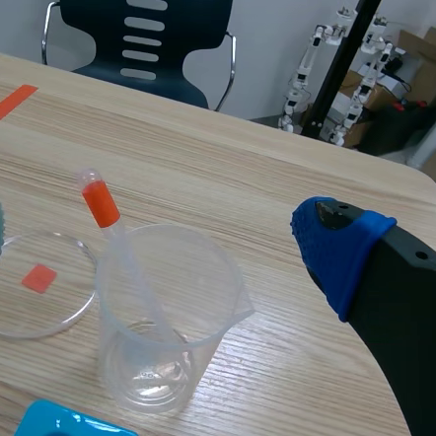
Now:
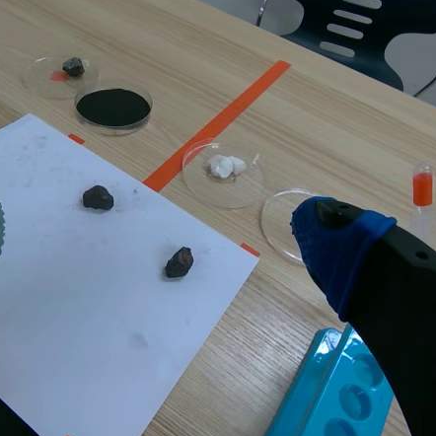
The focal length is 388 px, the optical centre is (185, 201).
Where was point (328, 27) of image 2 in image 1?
[124, 53]
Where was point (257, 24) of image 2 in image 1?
[43, 57]
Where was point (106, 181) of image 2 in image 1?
out of view
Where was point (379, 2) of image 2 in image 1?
[162, 24]
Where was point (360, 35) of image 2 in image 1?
[155, 57]
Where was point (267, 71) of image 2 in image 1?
[5, 98]
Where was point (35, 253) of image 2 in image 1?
out of view
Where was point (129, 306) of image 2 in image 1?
out of view
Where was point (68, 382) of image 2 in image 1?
out of view
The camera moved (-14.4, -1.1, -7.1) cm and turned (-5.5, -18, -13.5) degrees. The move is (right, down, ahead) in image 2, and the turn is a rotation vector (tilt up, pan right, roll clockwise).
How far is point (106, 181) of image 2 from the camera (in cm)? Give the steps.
In image 1: out of view, so can't triangulate
Estimated depth ≈ 38.5 cm
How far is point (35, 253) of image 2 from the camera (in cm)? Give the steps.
In image 1: out of view, so can't triangulate
Estimated depth ≈ 32.7 cm
